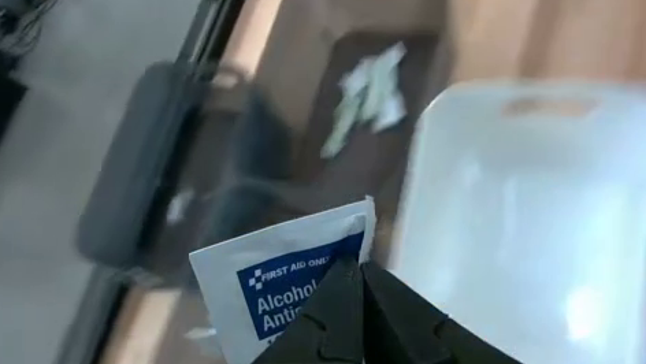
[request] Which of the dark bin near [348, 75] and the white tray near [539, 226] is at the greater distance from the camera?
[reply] Of the dark bin near [348, 75] and the white tray near [539, 226], the more distant from the viewpoint is the dark bin.
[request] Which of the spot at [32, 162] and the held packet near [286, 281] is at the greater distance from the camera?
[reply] Of the spot at [32, 162] and the held packet near [286, 281], the more distant from the viewpoint is the spot at [32, 162].
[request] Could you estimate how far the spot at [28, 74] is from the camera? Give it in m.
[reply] The distance between the lens and the spot at [28, 74] is 2.431 metres.
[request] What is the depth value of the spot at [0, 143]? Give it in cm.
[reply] The camera is separated from the spot at [0, 143] by 226.0 centimetres.
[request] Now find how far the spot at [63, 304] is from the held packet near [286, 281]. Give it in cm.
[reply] The actual distance between the held packet near [286, 281] and the spot at [63, 304] is close to 200.8 centimetres.
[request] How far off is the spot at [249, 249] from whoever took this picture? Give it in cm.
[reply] The camera sees the spot at [249, 249] at a depth of 11.2 centimetres.
